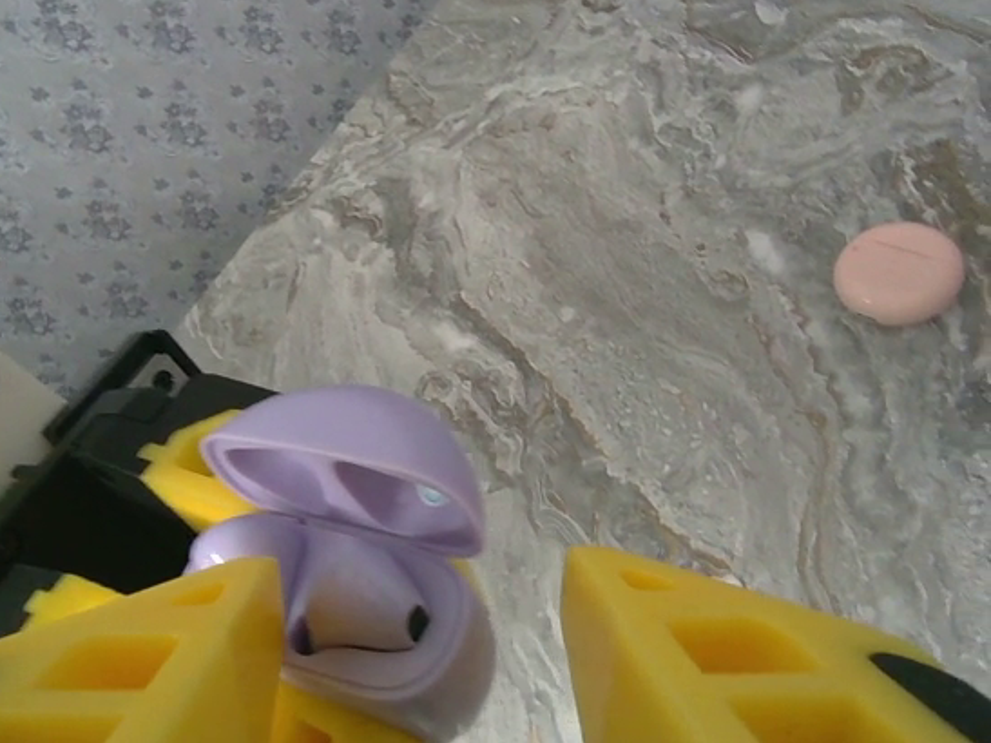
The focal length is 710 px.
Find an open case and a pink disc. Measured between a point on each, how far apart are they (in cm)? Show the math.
Open case: at (375, 604), depth ≈ 9.6 cm
Pink disc: at (903, 270), depth ≈ 31.2 cm
Gap in the image plane ≈ 23.0 cm
Depth gap = 31.2 - 9.6 = 21.6 cm
Distance = sqrt(gap in the image plane^2 + depth gap^2) = sqrt(23.0^2 + 21.6^2) = 31.6 cm
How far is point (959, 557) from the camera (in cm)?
27.1
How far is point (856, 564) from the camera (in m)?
0.289
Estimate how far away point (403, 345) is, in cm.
49.9
